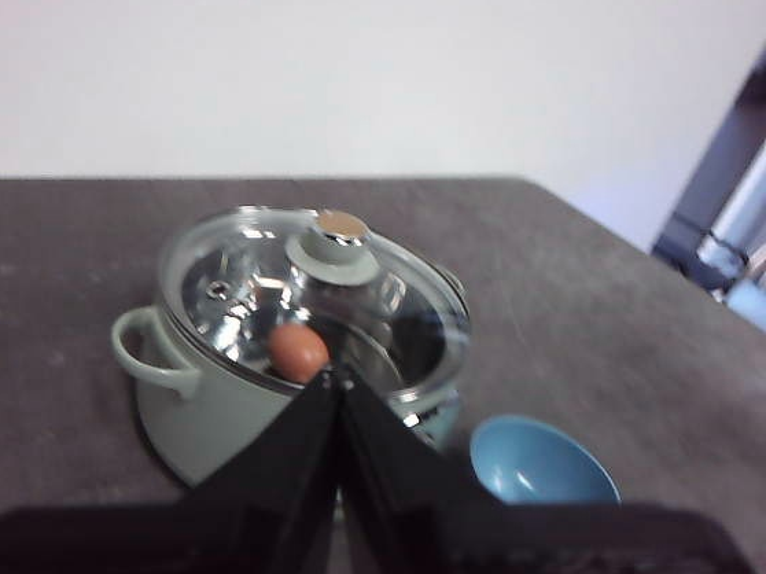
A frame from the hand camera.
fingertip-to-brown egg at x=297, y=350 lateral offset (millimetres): 33 to the left
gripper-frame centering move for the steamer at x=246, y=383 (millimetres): 54 to the left / 129 down
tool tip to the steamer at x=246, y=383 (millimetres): 251
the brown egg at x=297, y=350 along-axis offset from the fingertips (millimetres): 348
